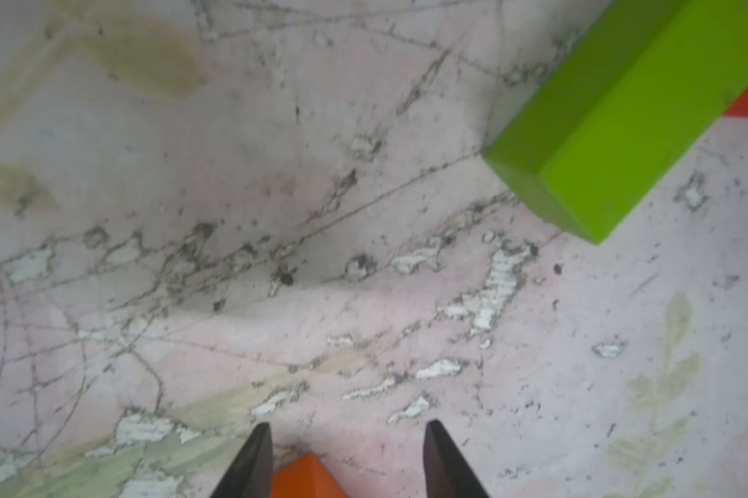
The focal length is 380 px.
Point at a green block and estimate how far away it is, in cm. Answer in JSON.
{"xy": [678, 46], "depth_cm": 8.7}
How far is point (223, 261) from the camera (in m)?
0.117
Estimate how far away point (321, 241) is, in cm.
11.9
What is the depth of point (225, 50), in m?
0.099
